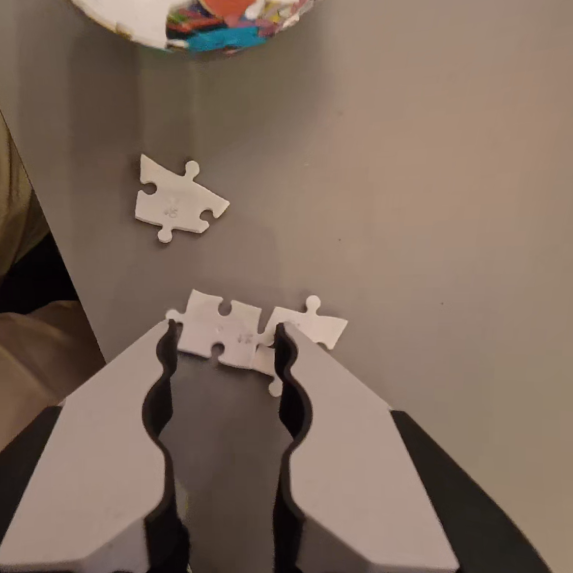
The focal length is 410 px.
The surface at column 465, row 409: how much farther than the surface at column 34, row 461? Measure in millimeters. 90mm
Tell me how far into the scene the surface at column 60, row 422 sits, measured from the camera. Measure in millimeters. 78mm
Estimate depth: the surface at column 194, row 177. Measure in millimeters. 174mm
Depth to the surface at column 269, row 565, please. Measure in millimeters. 134mm
Which is closer: the surface at column 333, row 22, the surface at column 89, row 424? The surface at column 89, row 424
I want to know how far the surface at column 465, row 409 is from the surface at column 60, row 422. Measure in millimeters. 140mm
